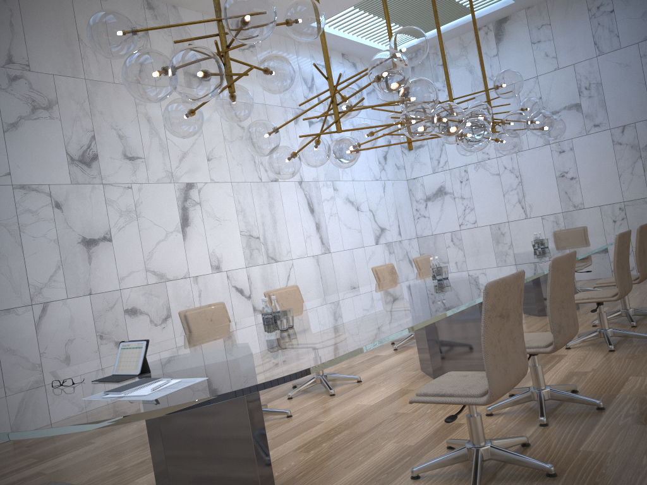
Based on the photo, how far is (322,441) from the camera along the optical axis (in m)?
3.80

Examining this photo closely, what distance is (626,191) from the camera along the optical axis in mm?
9392

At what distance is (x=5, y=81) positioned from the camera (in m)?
5.86

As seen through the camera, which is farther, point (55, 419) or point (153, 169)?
point (153, 169)

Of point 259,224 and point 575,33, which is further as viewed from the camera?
point 575,33

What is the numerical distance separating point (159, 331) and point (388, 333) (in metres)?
4.85

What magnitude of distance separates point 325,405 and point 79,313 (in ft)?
10.1

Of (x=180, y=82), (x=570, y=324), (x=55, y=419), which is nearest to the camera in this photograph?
(x=55, y=419)

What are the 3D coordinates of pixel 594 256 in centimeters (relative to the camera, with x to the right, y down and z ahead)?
(474, 25, 979)

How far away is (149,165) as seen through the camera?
706 centimetres

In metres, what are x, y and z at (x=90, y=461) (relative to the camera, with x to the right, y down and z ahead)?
(-1.77, 1.67, 4.26)

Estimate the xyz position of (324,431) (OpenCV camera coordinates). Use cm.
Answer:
(1, 135, 400)

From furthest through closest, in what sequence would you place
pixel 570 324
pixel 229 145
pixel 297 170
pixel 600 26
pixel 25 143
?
pixel 600 26
pixel 229 145
pixel 25 143
pixel 297 170
pixel 570 324

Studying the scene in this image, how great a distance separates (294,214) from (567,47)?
560 centimetres

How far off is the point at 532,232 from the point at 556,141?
1.68 metres

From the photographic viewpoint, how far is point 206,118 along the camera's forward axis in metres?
7.90

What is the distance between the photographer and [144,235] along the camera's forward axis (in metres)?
6.86

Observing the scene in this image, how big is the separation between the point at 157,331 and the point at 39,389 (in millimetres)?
4121

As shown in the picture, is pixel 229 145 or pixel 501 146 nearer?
pixel 501 146

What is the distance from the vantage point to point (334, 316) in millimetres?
3678

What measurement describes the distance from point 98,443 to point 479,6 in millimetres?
9128

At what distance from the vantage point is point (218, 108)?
13.2 ft

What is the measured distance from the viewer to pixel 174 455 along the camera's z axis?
105 inches
